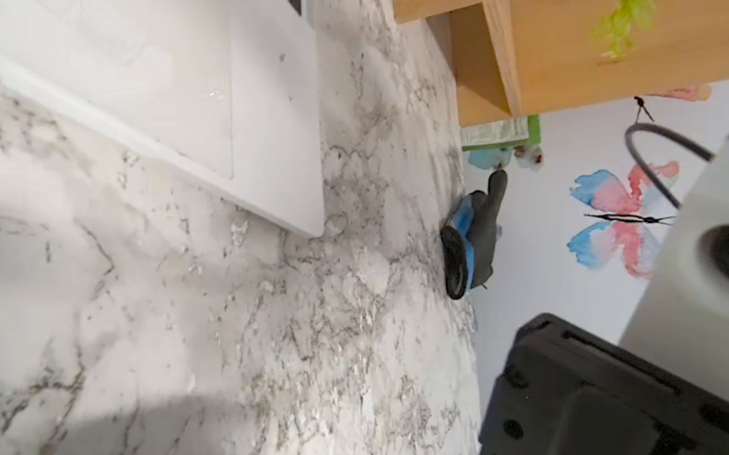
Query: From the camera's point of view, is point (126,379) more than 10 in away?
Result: No
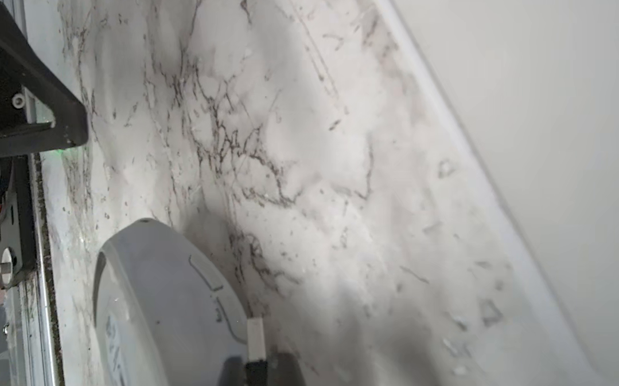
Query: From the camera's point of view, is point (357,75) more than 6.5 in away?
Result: No
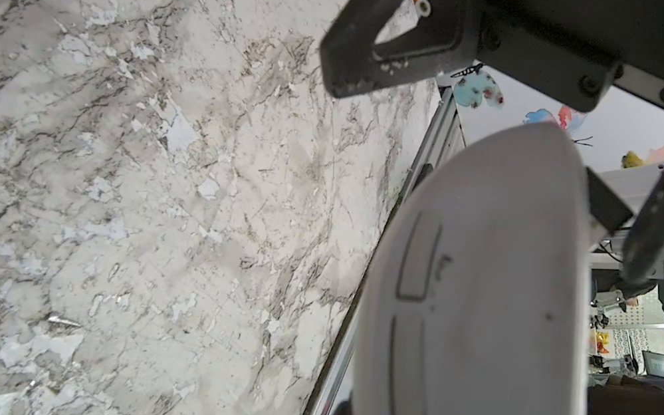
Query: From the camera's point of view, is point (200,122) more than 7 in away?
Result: Yes
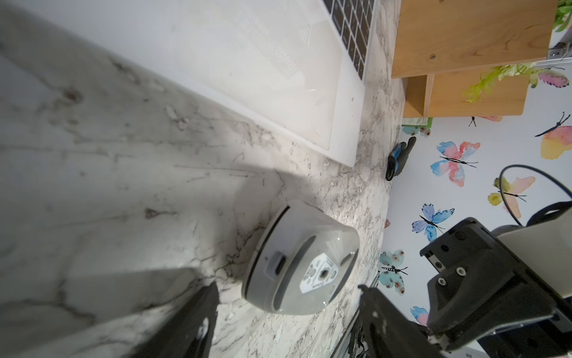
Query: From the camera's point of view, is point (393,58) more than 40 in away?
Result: No
